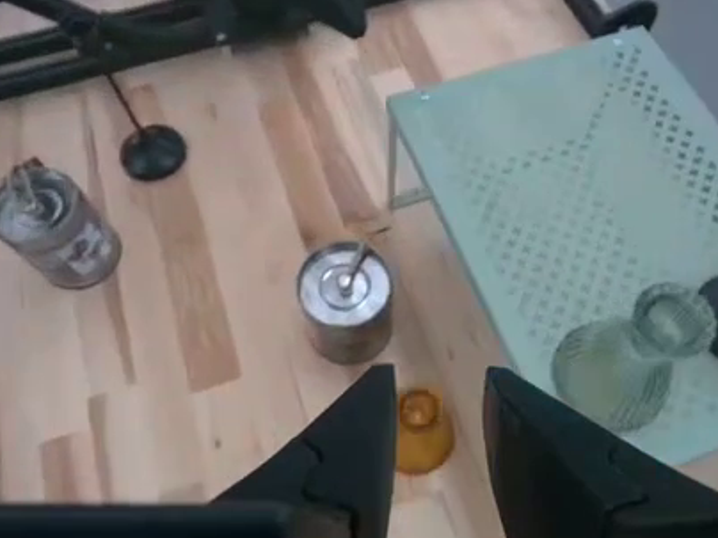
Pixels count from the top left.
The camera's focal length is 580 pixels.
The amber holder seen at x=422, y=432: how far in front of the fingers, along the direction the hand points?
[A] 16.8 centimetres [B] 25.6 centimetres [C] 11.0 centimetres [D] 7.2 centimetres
B
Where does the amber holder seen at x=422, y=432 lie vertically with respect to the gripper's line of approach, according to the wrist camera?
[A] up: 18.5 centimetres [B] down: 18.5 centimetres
B
